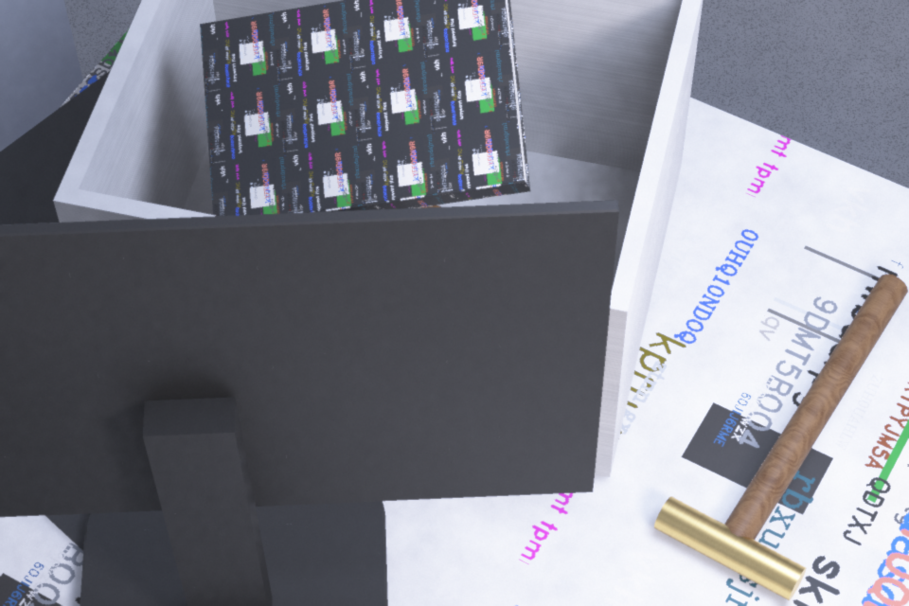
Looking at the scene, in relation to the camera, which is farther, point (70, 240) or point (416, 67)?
point (416, 67)

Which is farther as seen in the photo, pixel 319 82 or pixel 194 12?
pixel 194 12

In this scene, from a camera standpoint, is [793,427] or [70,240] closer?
[70,240]

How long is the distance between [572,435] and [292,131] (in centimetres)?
32.5

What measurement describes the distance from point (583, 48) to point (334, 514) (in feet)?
1.332

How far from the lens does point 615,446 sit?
1.536 m

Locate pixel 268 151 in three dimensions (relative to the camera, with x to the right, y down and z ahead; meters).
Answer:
(-0.133, -0.108, 1.472)

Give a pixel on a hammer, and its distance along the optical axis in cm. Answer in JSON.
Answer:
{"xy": [785, 459], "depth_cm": 151.8}

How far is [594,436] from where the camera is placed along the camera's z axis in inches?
51.63

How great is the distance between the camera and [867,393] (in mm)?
1580

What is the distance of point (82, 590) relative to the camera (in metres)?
1.478

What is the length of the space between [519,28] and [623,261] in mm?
287

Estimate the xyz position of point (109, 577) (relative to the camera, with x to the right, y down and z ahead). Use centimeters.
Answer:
(-24.8, 19.7, 148.4)

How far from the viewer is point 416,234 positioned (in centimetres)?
112.4

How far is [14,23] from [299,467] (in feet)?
3.119

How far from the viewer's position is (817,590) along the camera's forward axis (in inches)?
58.51

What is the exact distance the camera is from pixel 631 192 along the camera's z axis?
66.32 inches

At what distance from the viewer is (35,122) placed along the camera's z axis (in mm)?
2238
